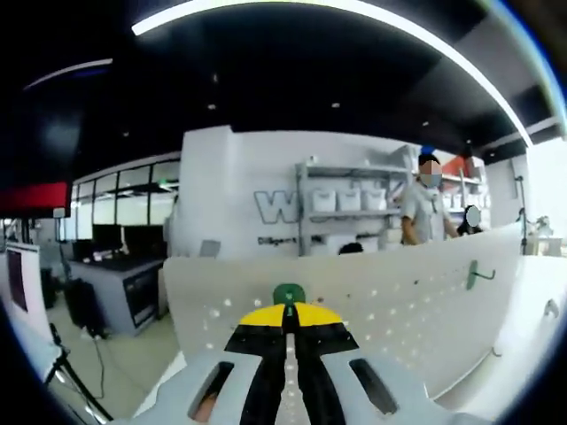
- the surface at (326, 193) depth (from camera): 2.03 m
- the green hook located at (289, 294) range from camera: 0.13 m
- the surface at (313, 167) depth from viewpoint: 2.11 m
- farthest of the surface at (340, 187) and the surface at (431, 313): The surface at (340, 187)
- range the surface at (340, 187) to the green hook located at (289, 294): 2.69 m
